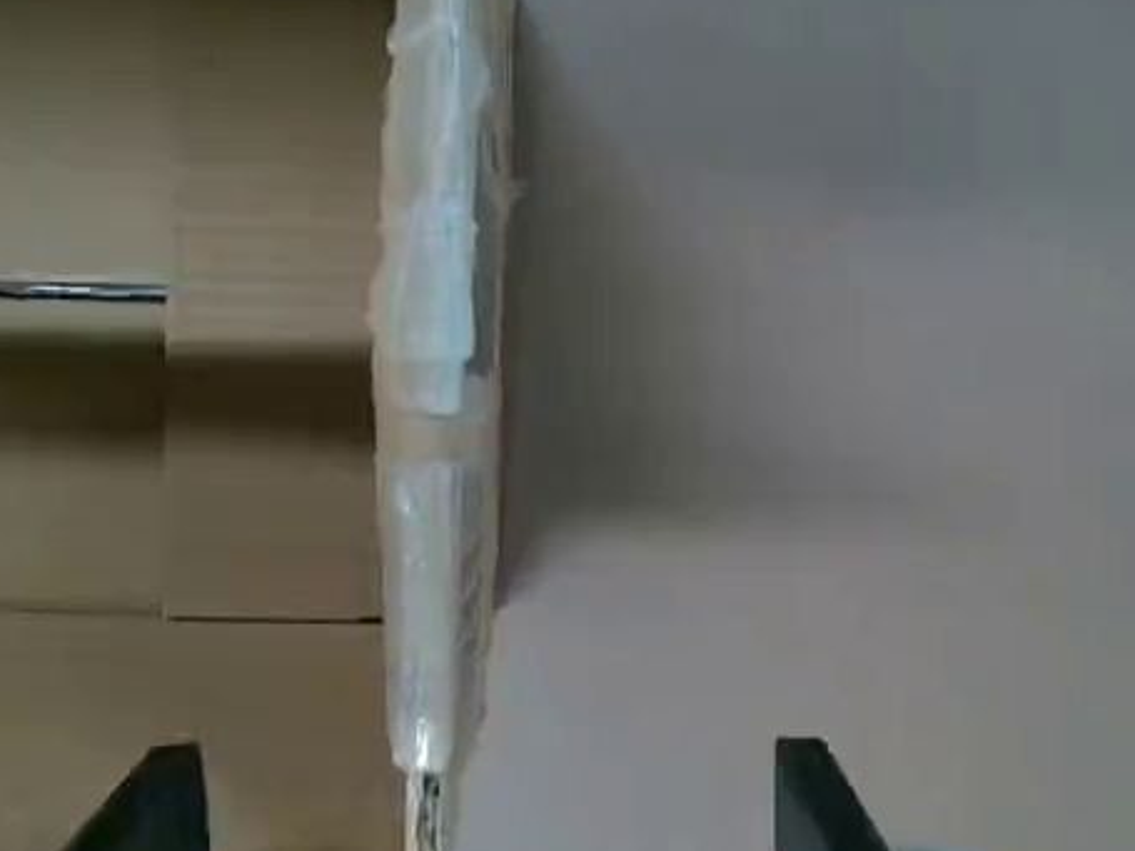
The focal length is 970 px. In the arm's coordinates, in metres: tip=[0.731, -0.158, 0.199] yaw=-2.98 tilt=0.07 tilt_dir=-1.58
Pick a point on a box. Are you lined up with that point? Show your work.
Box: pixel (76, 467)
Where the gripper would land: (523, 539)
Error right in the picture ≈ -0.157 m
Error up in the picture ≈ 0.027 m
Picture right, in the arm's axes = (cos(yaw), sin(yaw)) = (cos(-2.98), sin(-2.98)) = (-0.987, -0.161)
Picture up, in the arm's axes = (-sin(yaw), cos(yaw)) = (0.161, -0.987)
Move = error right * picture right + error up * picture up = -0.157 * (-0.987, -0.161) + 0.027 * (0.161, -0.987) = (0.159, -0.001) m
Goal = tip + move = (0.731, -0.158) + (0.159, -0.001) = (0.890, -0.159) m
Length of the move = sqrt(0.159^2 + (-0.001)^2) = 0.159 m
Lined up (within 0.02 m)? 0.159 >= 0.02, so no
